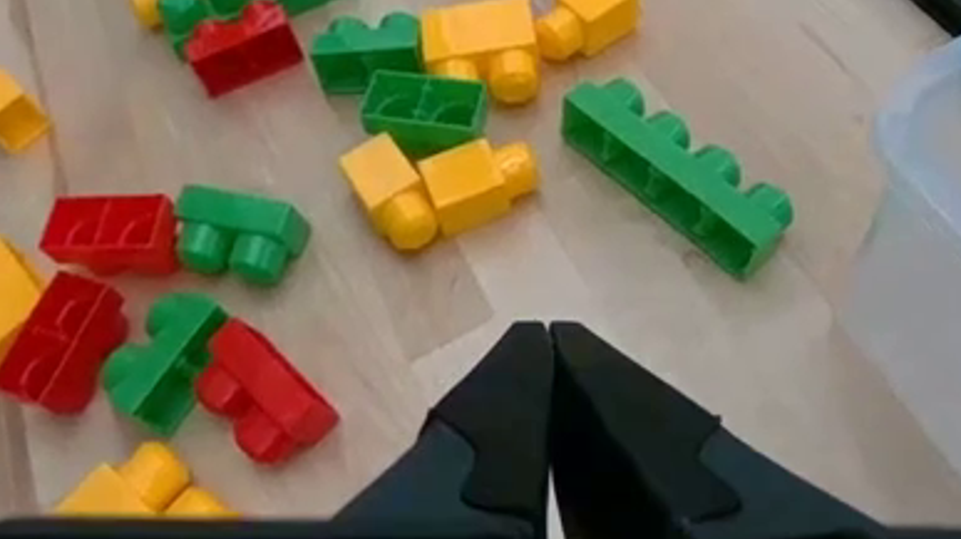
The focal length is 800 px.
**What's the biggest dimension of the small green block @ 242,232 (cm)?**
6.3

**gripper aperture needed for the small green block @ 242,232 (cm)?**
3.9

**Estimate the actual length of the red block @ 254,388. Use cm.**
6.6

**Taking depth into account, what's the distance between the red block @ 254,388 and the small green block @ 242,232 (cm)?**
8.5

